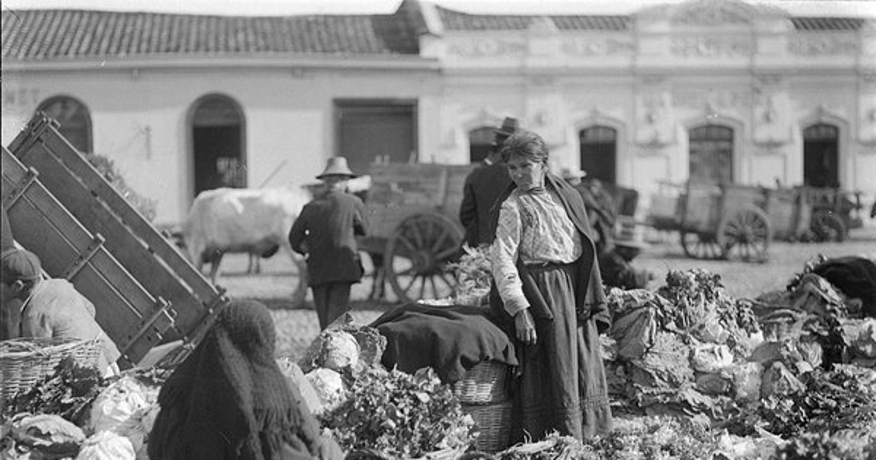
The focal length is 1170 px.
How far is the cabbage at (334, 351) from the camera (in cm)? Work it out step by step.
Edges: (301, 360), (360, 360)
Physical size ≈ 25.5 cm
Apparent size = 360 - 301 = 59 px
Distance = focal length · physical size / apparent size = 1170 · 25.5 / 59 = 505.7 cm
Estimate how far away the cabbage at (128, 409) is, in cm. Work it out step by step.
Edges: (160, 388), (133, 448)
Physical size ≈ 27.3 cm
Apparent size = √((160 - 133)² + (448 - 388)²) = 66 px
Distance = focal length · physical size / apparent size = 1170 · 27.3 / 66 = 484.0 cm
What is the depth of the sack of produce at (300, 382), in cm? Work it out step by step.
Edges: (282, 357), (321, 412)
Physical size ≈ 26.7 cm
Apparent size = √((321 - 282)² + (412 - 357)²) = 67 px
Distance = focal length · physical size / apparent size = 1170 · 26.7 / 67 = 466.3 cm
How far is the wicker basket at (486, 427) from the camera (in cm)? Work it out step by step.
Edges: (487, 403), (487, 452)
Physical size ≈ 22.3 cm
Apparent size = 452 - 403 = 49 px
Distance = focal length · physical size / apparent size = 1170 · 22.3 / 49 = 532.5 cm
